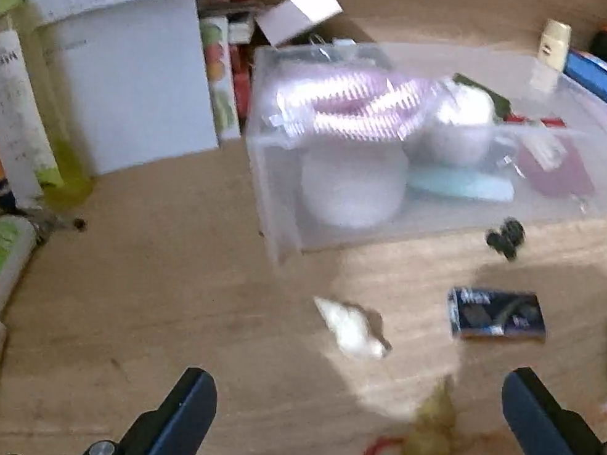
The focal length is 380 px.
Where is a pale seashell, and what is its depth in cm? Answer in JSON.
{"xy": [351, 329], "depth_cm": 16.7}
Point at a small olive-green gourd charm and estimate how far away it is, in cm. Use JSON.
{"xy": [431, 440], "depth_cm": 12.9}
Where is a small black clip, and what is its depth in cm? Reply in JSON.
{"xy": [505, 237], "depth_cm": 21.2}
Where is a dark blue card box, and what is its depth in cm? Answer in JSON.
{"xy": [496, 314], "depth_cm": 18.0}
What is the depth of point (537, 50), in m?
0.416
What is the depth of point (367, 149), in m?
0.167
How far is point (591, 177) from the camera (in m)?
0.213
